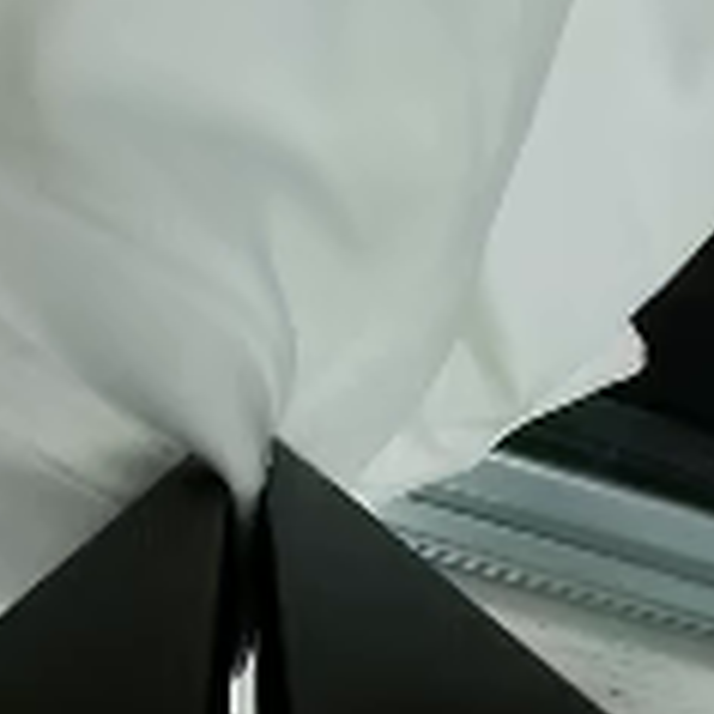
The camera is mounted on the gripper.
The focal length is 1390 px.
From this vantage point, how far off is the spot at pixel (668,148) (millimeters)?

I'd estimate 336 mm.

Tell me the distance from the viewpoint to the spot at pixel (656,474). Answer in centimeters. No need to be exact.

39 cm or so.

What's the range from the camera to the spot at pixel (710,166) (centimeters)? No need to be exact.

Close to 34 cm.

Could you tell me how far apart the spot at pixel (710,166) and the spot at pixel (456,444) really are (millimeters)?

The distance is about 91 mm.

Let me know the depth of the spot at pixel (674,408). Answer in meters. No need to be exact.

Looks like 0.38 m.

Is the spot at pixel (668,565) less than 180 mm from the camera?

No.

